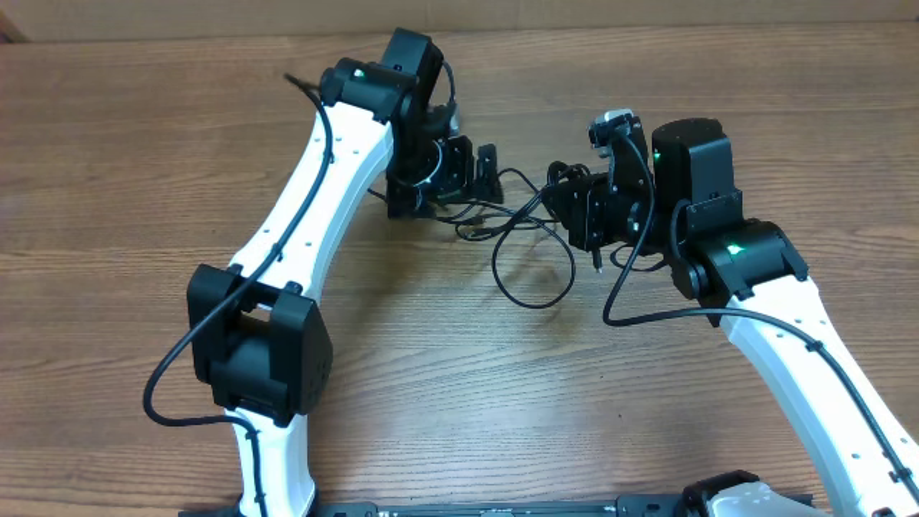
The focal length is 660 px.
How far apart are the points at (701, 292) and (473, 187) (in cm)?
27.6
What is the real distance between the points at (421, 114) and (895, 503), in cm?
46.9
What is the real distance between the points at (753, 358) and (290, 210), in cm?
37.4
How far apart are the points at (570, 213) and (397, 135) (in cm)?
22.8
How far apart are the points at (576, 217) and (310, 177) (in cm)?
31.0
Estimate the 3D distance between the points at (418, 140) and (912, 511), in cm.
49.7
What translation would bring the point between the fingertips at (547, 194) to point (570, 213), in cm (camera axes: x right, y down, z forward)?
2.1, 2.3, -2.7
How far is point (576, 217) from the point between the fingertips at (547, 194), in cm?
5.0
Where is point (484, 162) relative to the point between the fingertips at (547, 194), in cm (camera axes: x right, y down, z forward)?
-7.2, -3.4, -1.5
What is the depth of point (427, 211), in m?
0.821
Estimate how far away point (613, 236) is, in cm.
65.1
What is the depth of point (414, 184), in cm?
70.3
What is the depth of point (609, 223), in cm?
64.5
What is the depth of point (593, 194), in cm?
63.5
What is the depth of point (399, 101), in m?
0.559
